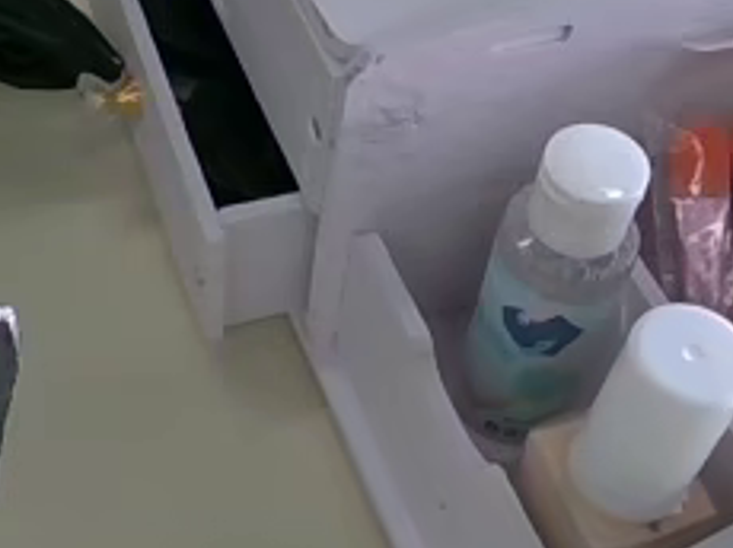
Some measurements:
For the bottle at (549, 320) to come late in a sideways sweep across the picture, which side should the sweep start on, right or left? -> Left.
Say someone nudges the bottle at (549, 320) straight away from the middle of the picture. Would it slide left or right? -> Right.
